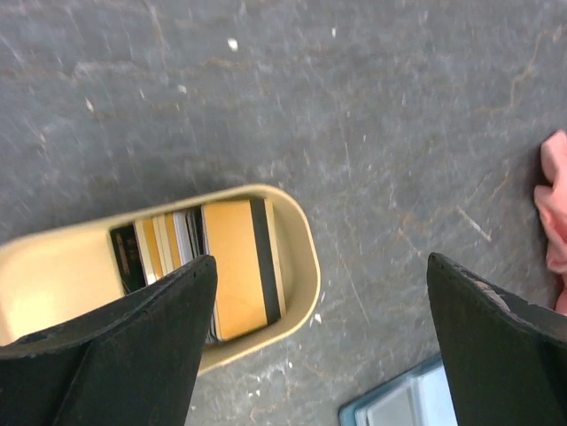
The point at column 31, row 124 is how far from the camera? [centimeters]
The camera is 23.9 centimeters from the point at column 31, row 124.
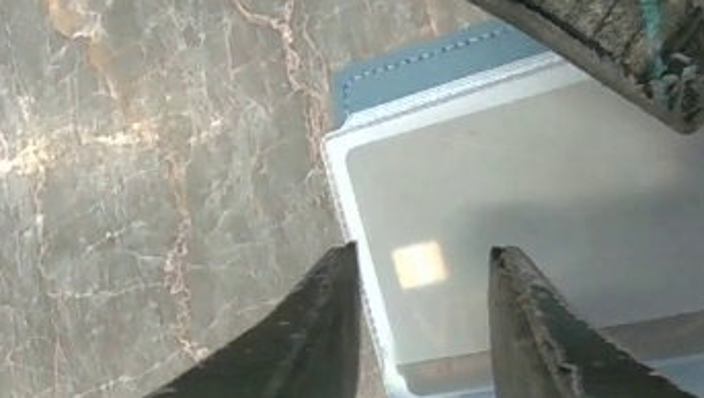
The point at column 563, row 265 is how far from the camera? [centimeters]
The camera is 16.8 centimeters from the point at column 563, row 265.
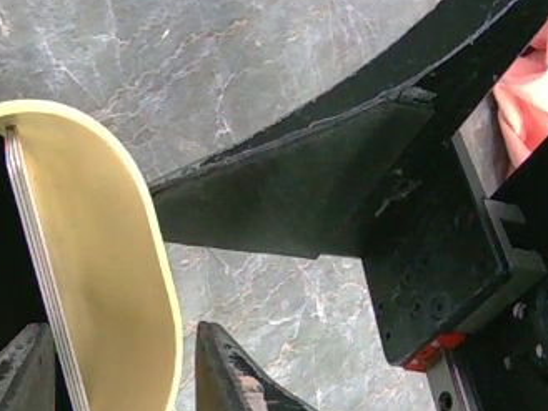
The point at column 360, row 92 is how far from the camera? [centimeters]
The camera is 18.7 centimeters from the point at column 360, row 92.
